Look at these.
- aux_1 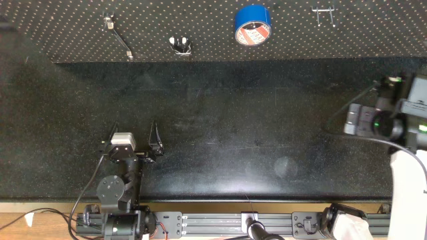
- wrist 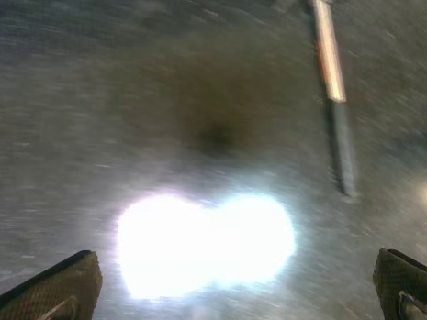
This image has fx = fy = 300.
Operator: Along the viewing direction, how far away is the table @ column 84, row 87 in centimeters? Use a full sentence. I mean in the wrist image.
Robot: The z-distance from the camera to the table @ column 84, row 87 is 24.8cm.
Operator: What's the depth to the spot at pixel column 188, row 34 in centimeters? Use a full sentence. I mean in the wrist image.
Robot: From the lens, the spot at pixel column 188, row 34 is about 24.4cm away.
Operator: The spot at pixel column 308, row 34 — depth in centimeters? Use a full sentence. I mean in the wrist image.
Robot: The spot at pixel column 308, row 34 appears at a camera distance of 24.3cm.
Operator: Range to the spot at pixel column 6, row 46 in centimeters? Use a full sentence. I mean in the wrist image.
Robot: The z-distance from the camera to the spot at pixel column 6, row 46 is 24.7cm.
